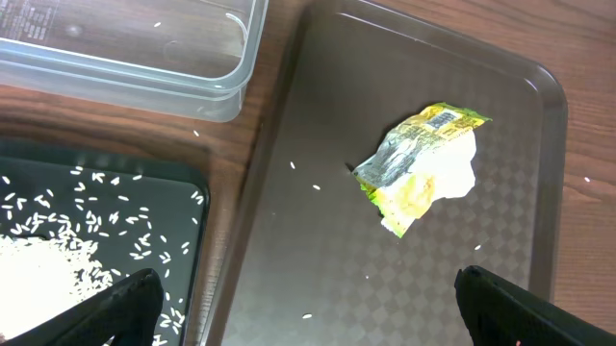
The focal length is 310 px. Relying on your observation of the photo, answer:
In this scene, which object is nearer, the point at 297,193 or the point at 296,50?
the point at 297,193

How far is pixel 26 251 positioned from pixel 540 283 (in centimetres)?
44.6

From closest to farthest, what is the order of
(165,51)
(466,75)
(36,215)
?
(36,215)
(165,51)
(466,75)

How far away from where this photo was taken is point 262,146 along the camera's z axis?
27.6 centimetres

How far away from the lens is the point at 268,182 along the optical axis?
272 millimetres

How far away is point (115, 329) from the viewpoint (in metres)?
0.074

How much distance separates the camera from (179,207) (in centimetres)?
25.6

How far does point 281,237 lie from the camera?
10.51 inches

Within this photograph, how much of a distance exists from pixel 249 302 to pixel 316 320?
5.8 cm

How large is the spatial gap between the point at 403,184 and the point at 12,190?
0.302 meters

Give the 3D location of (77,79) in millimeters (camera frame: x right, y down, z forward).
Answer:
(-172, -70, 229)

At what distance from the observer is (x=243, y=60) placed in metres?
0.184

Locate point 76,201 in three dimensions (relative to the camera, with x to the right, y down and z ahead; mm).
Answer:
(-184, 22, 243)

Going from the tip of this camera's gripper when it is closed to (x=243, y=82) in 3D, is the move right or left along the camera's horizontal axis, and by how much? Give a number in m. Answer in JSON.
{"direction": "left", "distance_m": 0.039}

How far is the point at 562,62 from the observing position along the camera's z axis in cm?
35.7

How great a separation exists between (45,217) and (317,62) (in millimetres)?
259

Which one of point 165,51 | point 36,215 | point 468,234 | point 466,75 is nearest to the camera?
point 36,215

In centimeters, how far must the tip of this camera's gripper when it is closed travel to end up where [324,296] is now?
18.5

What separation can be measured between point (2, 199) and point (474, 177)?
403mm

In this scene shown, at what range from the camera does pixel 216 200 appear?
0.870 feet

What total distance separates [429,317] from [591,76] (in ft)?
1.114

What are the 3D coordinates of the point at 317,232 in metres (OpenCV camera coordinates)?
(0.006, 0.051, 0.273)

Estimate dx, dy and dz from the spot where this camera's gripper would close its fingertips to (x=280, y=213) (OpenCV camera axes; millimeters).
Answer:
(-25, 1, 175)

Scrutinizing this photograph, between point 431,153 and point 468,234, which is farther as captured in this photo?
point 468,234

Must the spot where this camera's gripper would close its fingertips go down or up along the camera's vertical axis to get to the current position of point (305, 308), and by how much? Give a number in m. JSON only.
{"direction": "down", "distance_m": 0.079}

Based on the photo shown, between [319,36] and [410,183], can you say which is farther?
[319,36]

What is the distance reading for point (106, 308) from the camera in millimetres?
71
